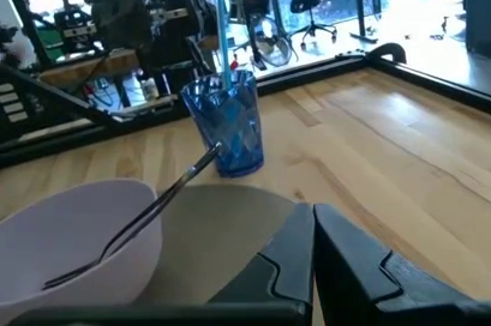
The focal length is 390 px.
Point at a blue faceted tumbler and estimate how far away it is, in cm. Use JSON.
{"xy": [221, 107], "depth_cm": 43.5}
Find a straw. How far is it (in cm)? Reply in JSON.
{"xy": [225, 56], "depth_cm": 46.3}
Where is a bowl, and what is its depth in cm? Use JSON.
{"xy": [57, 234], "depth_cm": 34.9}
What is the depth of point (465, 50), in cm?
338.1
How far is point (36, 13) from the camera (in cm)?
158.6
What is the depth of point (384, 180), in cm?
41.3
